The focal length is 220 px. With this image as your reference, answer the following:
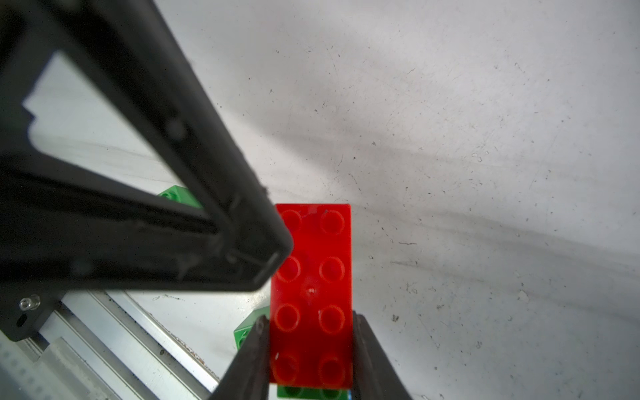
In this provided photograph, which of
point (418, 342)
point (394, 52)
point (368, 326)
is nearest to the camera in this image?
point (368, 326)

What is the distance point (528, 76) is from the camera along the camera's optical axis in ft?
0.62

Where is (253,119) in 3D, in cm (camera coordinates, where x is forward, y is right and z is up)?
(20.5, -5.3, 6.9)

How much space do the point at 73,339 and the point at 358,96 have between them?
0.32m

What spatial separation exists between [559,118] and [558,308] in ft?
0.46

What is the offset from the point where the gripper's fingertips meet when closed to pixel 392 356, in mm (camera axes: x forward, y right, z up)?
(74, 61, -59)

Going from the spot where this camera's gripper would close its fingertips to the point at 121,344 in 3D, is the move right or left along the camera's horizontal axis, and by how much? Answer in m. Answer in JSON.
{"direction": "left", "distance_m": 0.160}

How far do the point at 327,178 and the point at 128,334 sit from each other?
0.21 m

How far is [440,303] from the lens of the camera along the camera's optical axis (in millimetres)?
172

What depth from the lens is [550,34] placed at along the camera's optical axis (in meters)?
0.19

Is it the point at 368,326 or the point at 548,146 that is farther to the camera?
the point at 548,146

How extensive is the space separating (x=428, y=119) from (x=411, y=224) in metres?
0.09

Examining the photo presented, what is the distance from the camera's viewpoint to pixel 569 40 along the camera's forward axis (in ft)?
0.63

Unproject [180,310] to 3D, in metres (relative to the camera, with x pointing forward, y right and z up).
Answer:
(0.187, -0.109, -0.086)

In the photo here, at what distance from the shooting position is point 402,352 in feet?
0.56

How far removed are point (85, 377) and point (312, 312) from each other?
0.23m

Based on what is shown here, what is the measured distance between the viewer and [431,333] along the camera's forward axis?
16.9cm

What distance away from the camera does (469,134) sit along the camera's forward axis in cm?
18.8

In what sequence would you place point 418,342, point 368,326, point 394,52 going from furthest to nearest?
point 394,52, point 418,342, point 368,326

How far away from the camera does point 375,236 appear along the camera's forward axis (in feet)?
0.60

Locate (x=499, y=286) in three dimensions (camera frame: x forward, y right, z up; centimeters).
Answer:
(17.0, 14.3, -6.1)

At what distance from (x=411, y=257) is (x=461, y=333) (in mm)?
62

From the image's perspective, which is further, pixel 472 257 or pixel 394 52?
pixel 394 52

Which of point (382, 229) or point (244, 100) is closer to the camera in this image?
point (382, 229)

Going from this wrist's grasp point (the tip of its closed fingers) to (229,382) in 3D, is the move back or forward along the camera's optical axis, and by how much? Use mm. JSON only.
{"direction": "back", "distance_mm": 32}

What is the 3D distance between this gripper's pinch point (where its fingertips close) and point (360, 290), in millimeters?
92

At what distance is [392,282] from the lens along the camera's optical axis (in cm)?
17.7
